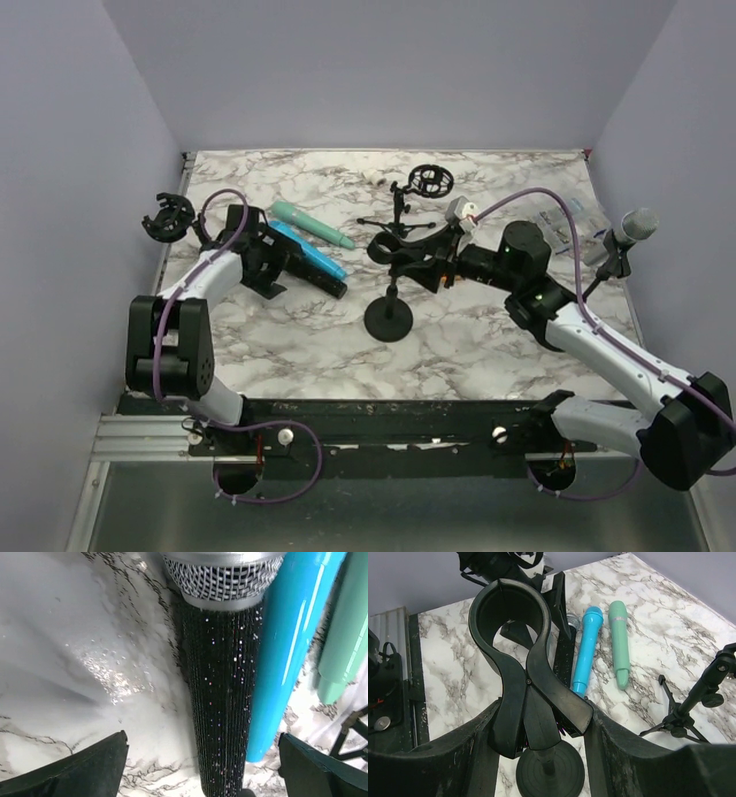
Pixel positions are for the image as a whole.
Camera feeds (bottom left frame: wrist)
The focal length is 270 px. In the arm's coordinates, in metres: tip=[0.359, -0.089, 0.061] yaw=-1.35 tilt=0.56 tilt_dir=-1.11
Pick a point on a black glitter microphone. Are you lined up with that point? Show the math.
Black glitter microphone: at (219, 689)
Spot straight below the gripper: (170, 695)
Gap right in the picture ≈ 0.014 m
Gap up in the picture ≈ 0.027 m
Picture right, in the arm's axes = (cos(yaw), sin(yaw)) = (cos(-1.35), sin(-1.35)) = (0.219, -0.976)
Picture up, in the arm's axes = (-sin(yaw), cos(yaw)) = (0.976, 0.219)
Move = gap right * picture right + gap up * picture up = 0.014 * (0.219, -0.976) + 0.027 * (0.976, 0.219) = (0.029, -0.008) m
New position = tip + move = (0.359, -0.089) + (0.029, -0.008) = (0.388, -0.097) m
Length of the move = sqrt(0.029^2 + (-0.008)^2) = 0.030 m
Lined up (within 0.02 m)? 0.030 >= 0.02, so no
